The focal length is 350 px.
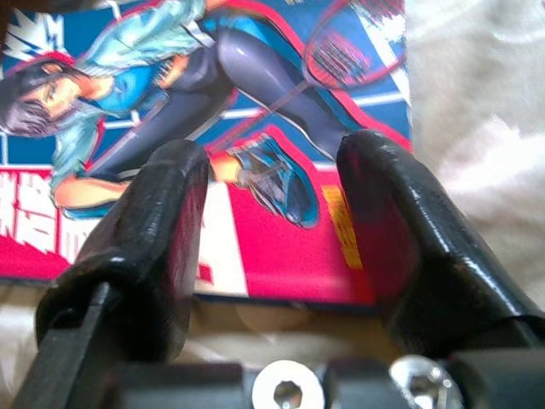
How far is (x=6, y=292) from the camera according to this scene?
12.5 cm

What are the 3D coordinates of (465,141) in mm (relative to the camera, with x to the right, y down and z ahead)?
(60, -19, 104)

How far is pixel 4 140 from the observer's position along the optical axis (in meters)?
0.156

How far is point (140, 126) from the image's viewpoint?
13.9cm

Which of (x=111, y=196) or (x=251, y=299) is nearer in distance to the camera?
(x=251, y=299)

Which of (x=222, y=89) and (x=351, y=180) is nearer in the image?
(x=351, y=180)

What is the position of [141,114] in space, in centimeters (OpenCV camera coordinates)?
(-5.4, -3.7, 14.1)

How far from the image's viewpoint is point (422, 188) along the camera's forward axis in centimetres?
6.7

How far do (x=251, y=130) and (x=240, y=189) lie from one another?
2.4 cm

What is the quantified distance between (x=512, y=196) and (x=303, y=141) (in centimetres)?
6.4

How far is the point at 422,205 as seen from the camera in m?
0.062

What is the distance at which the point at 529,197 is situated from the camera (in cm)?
9.2

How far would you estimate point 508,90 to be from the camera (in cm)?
10.7

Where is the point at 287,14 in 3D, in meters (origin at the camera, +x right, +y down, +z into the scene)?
(0.007, -0.077, 0.138)

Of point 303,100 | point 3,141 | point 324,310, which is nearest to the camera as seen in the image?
point 324,310

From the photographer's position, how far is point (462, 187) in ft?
0.323

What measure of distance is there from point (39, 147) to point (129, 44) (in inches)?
2.45

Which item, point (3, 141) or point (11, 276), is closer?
point (11, 276)

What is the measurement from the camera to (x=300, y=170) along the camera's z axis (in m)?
0.112

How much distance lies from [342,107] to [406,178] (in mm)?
55

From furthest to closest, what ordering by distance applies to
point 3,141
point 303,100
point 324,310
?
point 3,141, point 303,100, point 324,310

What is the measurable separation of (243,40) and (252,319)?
0.109 m

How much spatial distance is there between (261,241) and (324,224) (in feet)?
0.065
